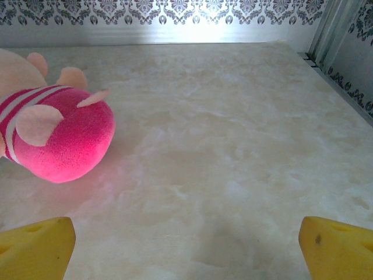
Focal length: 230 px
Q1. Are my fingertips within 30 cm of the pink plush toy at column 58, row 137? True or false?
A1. true

